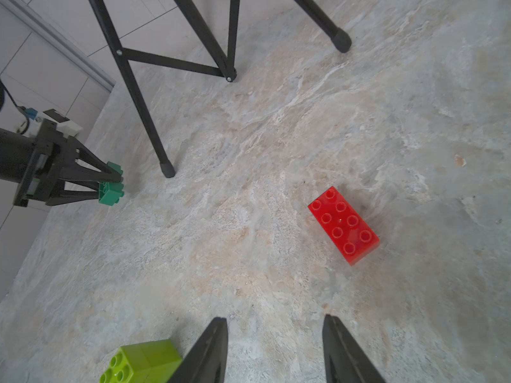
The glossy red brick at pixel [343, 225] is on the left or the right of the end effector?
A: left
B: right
B
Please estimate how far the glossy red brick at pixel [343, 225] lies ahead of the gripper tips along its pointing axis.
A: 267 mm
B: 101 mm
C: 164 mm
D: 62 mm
B
